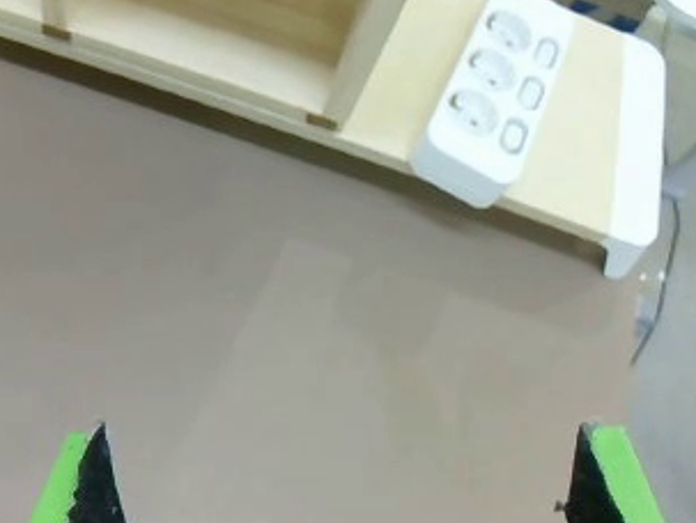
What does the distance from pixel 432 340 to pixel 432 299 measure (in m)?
0.031

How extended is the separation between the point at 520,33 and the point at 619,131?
11.6cm

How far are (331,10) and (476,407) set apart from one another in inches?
11.71

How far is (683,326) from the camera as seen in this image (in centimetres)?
175.3

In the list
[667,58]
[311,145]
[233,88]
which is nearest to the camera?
[233,88]

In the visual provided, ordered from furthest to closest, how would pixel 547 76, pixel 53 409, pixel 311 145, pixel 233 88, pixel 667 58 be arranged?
1. pixel 667 58
2. pixel 311 145
3. pixel 547 76
4. pixel 233 88
5. pixel 53 409

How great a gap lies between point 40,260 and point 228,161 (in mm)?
152

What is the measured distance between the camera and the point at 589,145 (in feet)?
2.004

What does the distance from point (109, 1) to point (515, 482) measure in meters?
0.432

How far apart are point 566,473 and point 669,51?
5.817ft

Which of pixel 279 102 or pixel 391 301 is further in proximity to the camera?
pixel 391 301

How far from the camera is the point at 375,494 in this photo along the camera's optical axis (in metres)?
0.530

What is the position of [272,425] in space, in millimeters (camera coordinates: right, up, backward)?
(-49, -106, -530)

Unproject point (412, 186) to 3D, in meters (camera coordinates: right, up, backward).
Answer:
(0.048, 0.056, -0.621)

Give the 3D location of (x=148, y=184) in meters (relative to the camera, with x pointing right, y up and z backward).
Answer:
(-0.139, 0.053, -0.567)

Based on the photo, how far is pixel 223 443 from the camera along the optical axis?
0.518m

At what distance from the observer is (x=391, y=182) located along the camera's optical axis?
617 mm

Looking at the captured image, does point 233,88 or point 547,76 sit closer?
point 233,88

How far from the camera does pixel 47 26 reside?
0.518 meters

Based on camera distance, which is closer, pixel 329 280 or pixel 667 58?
pixel 329 280

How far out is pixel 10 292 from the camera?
517 mm

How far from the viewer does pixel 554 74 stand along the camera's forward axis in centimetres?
57.6

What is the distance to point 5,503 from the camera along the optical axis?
46.9 cm
